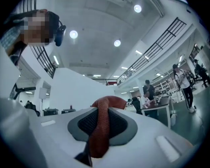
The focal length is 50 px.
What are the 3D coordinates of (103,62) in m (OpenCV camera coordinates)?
(-0.167, -2.362, 5.373)

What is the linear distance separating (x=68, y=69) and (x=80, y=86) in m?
1.41

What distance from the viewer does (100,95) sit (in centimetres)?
275.5

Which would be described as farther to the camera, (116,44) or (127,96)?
(127,96)

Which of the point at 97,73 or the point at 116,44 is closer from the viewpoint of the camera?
the point at 116,44

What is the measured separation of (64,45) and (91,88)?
4228mm

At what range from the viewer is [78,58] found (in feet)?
14.04

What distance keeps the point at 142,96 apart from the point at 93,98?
223.0 cm

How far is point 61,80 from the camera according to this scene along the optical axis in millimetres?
2216

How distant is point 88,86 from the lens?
2.71 meters

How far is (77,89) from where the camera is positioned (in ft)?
7.77

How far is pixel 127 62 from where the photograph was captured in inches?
196.03

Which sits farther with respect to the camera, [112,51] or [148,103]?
[112,51]

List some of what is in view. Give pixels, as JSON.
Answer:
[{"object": "cloth", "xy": [100, 133]}]

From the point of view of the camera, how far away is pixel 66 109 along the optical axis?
148.6 centimetres

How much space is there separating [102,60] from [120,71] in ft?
9.48

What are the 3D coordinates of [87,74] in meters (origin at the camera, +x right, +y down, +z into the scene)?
(-2.470, -1.364, 6.782)

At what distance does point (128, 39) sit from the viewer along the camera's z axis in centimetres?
300.8
